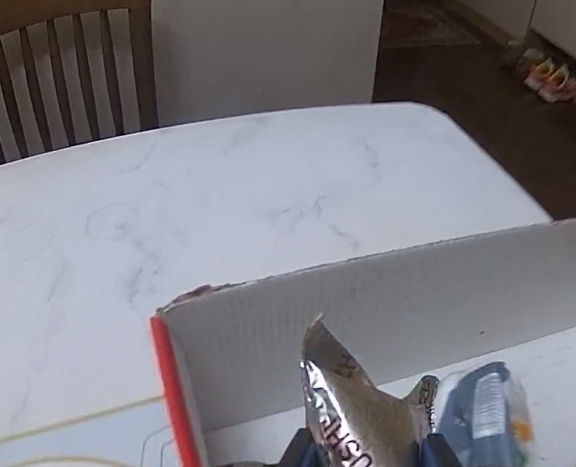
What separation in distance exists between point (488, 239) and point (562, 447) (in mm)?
142

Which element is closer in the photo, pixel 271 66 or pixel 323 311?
pixel 323 311

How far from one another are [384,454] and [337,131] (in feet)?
1.453

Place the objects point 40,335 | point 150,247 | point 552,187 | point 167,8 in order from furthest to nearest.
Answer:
point 552,187
point 167,8
point 150,247
point 40,335

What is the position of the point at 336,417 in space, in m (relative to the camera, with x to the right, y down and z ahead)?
(0.011, 0.044, 0.130)

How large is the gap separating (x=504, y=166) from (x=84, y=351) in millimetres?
1714

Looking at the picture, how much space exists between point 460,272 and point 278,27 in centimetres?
106.9

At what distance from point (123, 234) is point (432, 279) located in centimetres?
25.8

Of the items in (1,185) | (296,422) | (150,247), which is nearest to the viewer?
(296,422)

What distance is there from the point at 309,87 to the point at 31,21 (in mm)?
694

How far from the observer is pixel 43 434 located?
0.306 metres

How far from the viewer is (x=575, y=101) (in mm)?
2123

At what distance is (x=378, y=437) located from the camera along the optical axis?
0.411 feet

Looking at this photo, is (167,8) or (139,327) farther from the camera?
(167,8)

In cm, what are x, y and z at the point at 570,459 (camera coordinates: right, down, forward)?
(16.7, 13.3, 28.3)

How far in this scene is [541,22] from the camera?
226.6 cm

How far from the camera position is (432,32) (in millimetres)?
2612

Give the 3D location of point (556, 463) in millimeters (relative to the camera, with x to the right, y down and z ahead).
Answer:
(157, 135, 282)

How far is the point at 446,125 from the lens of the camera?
550 mm

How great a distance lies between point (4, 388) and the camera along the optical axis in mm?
329

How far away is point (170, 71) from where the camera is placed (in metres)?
1.205

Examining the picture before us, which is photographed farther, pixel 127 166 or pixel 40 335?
pixel 127 166

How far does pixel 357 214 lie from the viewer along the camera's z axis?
1.469ft
